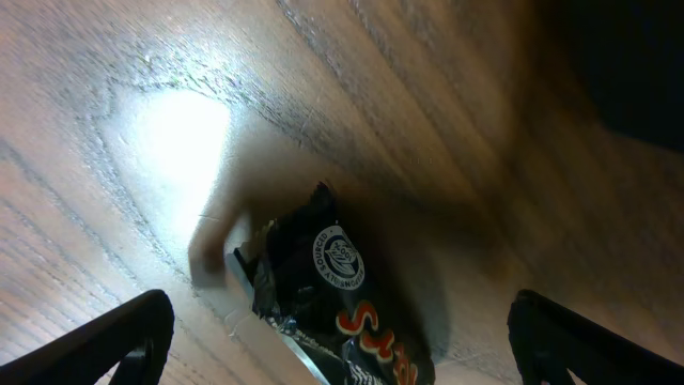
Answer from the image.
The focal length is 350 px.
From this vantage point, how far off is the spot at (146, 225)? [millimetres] 101
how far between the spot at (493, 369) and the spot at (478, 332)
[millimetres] 17
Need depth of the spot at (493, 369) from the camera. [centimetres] 11.3
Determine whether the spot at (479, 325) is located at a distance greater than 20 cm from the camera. No
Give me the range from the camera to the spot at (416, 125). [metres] 0.086
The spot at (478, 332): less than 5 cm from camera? No
